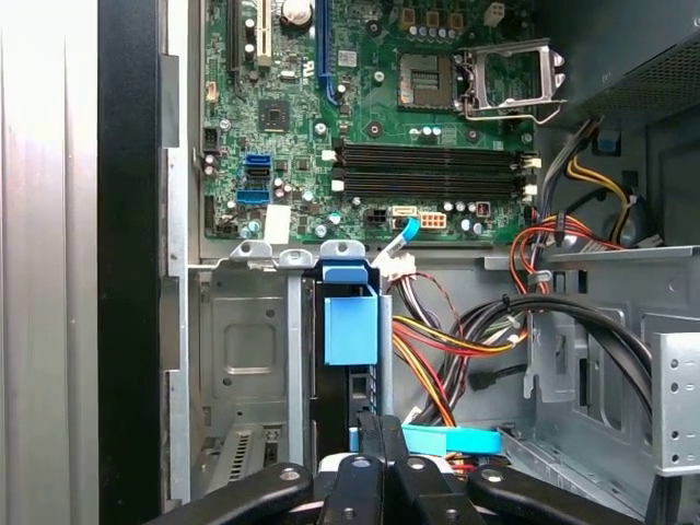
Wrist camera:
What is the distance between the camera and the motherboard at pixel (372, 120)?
31.0 centimeters
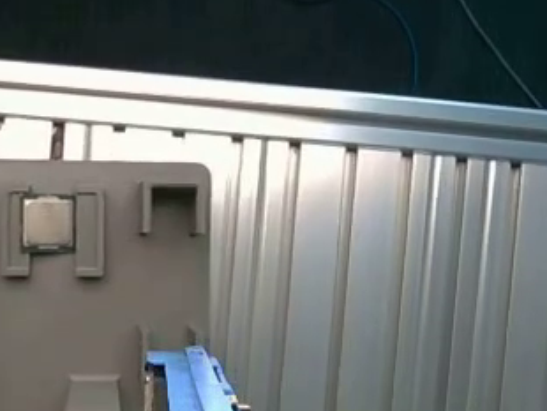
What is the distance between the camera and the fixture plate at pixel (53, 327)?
43.5 centimeters
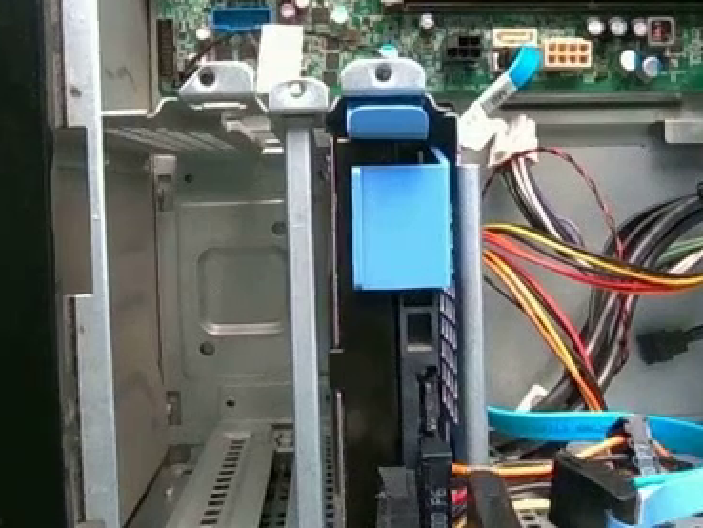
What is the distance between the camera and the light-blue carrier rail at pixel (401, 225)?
15.7 centimeters
